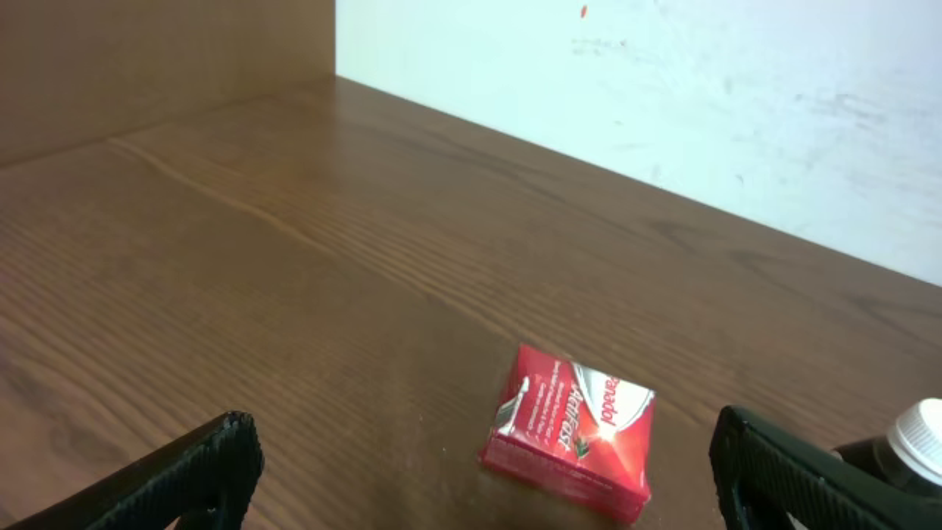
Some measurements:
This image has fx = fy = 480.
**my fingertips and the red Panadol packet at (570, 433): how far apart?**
It's 16.9 cm.

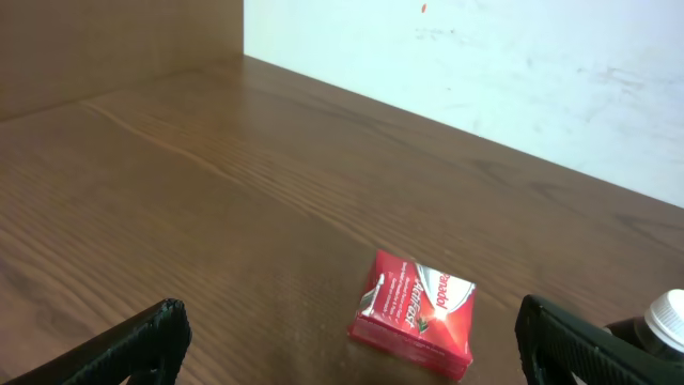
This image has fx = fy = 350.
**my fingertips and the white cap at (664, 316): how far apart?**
It's 20.4 cm.

